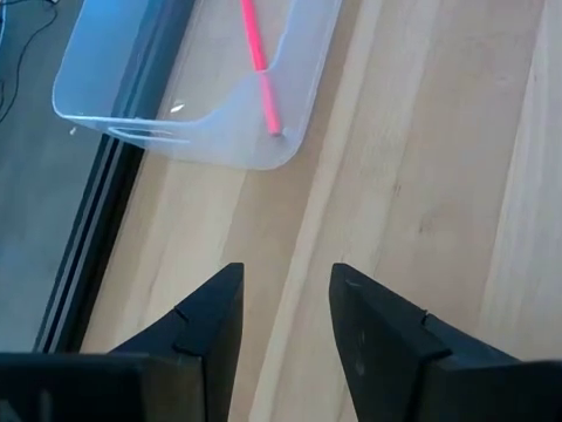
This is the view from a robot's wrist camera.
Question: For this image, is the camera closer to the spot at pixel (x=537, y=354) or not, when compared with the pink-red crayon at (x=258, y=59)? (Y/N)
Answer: Y

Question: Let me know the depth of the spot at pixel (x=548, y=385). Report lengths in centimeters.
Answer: 3.7 cm, roughly.

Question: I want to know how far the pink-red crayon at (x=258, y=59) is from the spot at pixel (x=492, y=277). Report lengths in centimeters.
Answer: roughly 19.3 cm

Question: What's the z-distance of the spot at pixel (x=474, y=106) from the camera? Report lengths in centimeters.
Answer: About 19.8 cm.

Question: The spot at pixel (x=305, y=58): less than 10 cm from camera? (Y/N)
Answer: N

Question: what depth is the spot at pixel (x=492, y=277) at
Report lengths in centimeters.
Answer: 17.6 cm.

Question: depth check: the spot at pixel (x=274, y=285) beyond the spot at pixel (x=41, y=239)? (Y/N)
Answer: N

